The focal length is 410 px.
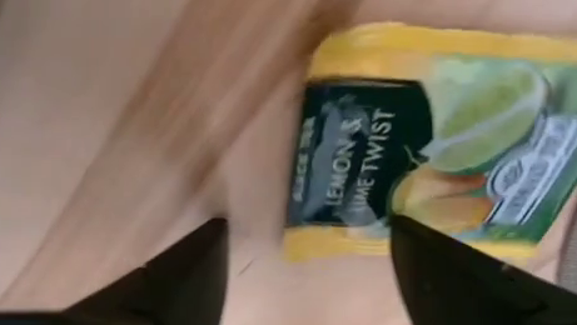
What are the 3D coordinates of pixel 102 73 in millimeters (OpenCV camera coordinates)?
(-32, -15, 69)

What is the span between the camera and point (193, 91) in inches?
2.89

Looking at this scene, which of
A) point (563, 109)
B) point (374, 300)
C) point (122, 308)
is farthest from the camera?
point (374, 300)

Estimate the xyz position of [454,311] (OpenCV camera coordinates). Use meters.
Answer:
(0.031, 0.028, 0.076)

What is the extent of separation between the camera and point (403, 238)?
9.6 centimetres

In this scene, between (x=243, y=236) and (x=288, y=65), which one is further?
(x=243, y=236)

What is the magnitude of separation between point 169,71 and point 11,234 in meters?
0.052

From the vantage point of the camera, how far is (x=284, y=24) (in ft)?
0.227

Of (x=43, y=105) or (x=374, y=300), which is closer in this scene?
(x=43, y=105)

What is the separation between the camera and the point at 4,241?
8.5 cm

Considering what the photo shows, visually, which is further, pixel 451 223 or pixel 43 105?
pixel 451 223

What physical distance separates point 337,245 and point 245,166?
3.4cm

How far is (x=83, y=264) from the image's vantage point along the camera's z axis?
0.093 m

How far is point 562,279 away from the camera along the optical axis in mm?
124

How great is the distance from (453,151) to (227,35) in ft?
0.183

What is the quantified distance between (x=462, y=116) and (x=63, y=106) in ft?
0.257

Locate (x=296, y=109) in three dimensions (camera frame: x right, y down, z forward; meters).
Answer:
(0.001, -0.010, 0.079)

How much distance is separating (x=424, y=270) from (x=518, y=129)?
0.123 ft

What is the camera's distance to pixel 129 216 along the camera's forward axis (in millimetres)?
87

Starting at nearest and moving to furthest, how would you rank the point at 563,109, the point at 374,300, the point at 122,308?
the point at 122,308, the point at 563,109, the point at 374,300

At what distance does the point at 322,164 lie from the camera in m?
0.088

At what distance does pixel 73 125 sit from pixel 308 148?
1.79 inches

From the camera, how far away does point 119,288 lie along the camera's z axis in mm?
66
